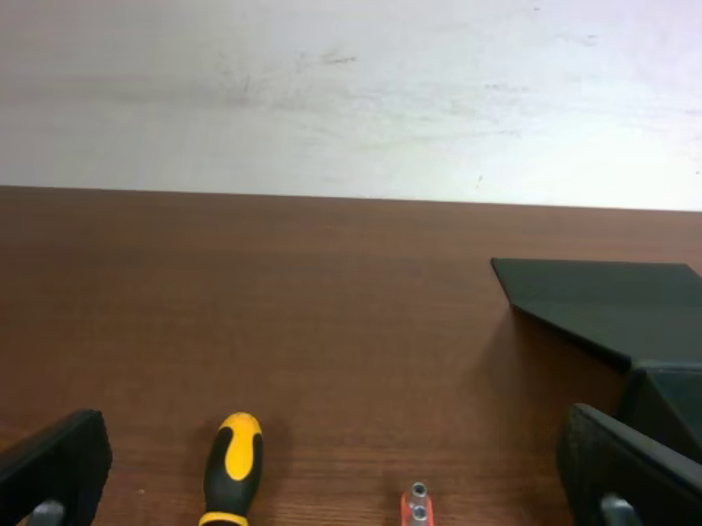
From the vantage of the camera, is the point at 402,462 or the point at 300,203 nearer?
the point at 402,462

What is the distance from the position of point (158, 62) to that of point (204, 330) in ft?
1.151

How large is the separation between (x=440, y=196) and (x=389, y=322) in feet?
0.899

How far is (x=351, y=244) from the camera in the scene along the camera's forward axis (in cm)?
51.9

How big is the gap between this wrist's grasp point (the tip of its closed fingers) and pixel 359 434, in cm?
22.1

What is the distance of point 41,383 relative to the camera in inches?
12.89

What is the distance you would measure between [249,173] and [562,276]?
390 mm

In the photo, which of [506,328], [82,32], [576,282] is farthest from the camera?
[82,32]

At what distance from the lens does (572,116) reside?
22.47 inches

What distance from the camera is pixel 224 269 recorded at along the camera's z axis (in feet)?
1.527

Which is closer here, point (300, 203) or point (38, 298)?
point (38, 298)

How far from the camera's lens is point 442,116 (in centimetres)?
57.4

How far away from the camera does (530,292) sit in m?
0.450

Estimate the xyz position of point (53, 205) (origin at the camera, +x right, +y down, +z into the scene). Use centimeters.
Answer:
(-37.5, -7.3, 58.4)

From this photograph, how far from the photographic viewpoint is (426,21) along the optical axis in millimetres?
524

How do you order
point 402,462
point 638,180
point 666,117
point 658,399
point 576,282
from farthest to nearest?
point 638,180
point 666,117
point 576,282
point 402,462
point 658,399

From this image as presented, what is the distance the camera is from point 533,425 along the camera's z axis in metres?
0.316

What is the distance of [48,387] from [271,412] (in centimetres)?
16.0

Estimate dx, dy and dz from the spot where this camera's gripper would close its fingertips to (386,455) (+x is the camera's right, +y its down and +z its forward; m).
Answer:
(0.026, 0.084, 0.196)

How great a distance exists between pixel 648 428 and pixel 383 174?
1.426 feet

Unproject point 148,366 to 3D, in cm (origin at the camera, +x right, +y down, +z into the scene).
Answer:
(-15.0, 7.7, 34.7)

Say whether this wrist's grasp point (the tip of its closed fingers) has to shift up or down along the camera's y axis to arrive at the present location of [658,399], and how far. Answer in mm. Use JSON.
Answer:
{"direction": "down", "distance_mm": 33}

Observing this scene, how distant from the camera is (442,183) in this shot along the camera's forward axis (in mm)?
616

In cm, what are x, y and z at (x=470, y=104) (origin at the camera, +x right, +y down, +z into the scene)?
(14.1, -18.8, 56.7)

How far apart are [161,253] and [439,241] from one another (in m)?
0.299

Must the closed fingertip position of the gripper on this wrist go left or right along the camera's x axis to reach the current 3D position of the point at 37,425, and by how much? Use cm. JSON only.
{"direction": "left", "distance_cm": 19.8}

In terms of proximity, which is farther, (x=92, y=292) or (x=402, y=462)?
(x=92, y=292)
